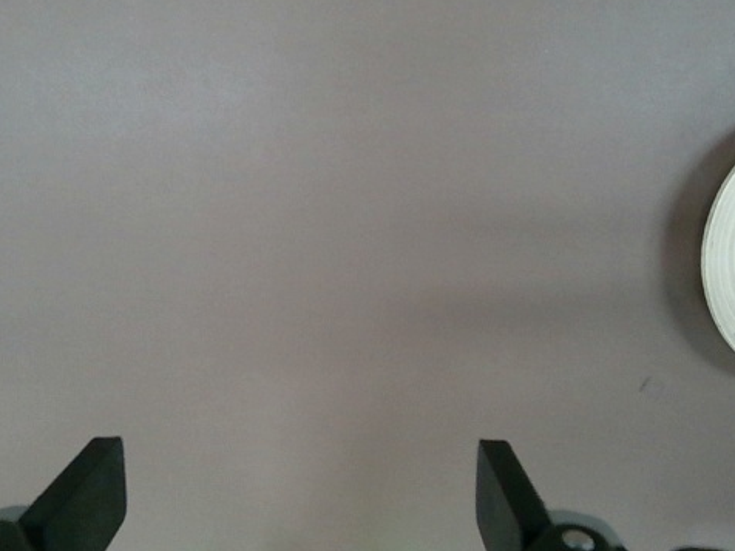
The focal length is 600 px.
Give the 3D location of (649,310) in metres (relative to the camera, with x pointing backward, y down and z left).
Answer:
(-0.665, 0.038, -0.306)

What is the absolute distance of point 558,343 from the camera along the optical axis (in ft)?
2.195

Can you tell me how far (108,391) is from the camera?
664mm

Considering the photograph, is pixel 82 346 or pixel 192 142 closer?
pixel 192 142

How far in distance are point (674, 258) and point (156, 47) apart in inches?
23.06

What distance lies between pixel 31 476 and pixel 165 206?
36.0cm

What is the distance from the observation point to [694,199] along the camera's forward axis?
641 millimetres

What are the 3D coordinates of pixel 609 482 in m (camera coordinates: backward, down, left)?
(-0.707, 0.236, -0.276)

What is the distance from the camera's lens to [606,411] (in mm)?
688

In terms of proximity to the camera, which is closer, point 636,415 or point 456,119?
point 456,119

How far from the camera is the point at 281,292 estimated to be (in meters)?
0.645

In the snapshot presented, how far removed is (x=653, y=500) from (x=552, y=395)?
180 mm

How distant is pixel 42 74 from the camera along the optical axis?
0.587m

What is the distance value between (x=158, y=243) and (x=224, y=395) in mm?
185

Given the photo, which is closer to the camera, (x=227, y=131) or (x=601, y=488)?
(x=227, y=131)

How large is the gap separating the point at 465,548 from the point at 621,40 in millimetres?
587

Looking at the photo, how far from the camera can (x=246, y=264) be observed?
637 mm

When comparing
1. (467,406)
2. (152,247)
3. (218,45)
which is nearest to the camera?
(218,45)

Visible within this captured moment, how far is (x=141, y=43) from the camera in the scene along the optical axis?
584 mm

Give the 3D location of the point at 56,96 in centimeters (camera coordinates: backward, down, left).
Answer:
(-59.3, -18.5, 32.1)

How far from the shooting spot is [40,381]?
0.659m

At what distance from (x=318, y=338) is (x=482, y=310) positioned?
7.10 inches

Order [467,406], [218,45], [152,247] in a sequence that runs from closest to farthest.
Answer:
[218,45], [152,247], [467,406]
